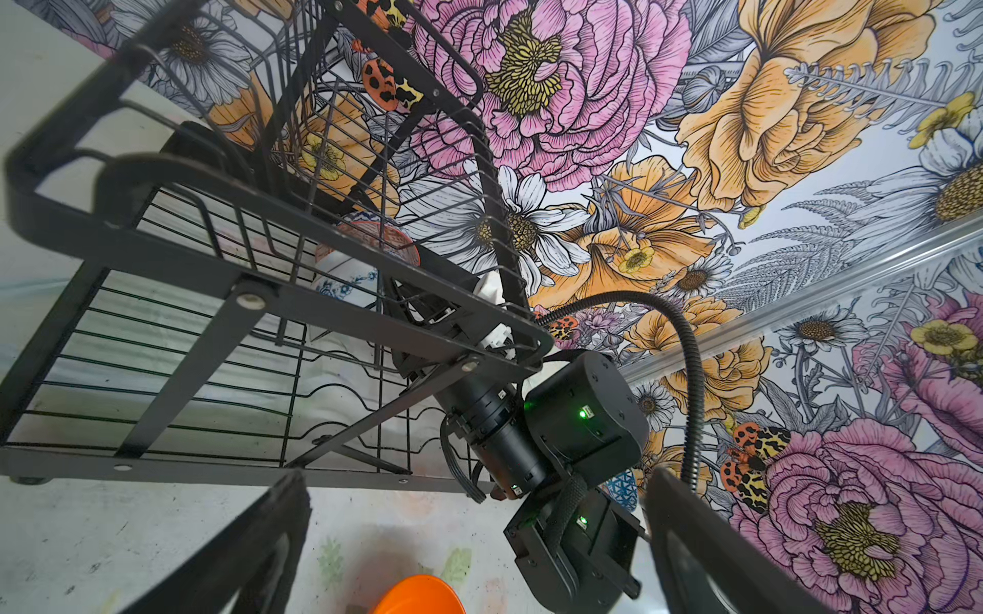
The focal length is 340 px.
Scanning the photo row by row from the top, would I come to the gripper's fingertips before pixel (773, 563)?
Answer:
Yes.
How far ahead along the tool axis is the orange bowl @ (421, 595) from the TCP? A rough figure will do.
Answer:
91 mm.
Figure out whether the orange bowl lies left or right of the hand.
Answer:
Left.
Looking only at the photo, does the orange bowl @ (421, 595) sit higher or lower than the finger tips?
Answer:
Lower.
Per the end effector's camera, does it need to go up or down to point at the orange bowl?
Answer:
Down.
